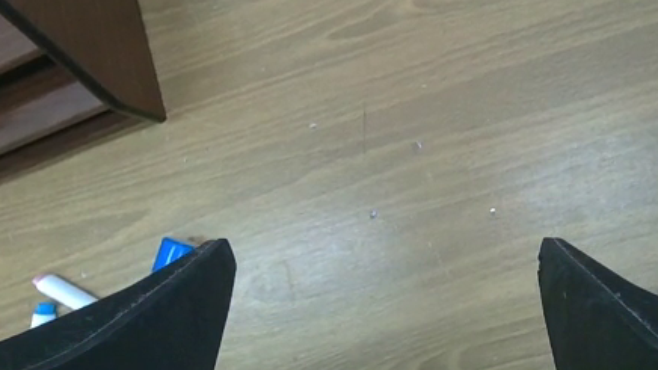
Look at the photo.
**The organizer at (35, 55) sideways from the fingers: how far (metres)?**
left by 0.197 m

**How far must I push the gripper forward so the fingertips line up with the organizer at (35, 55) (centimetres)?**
17.9 cm

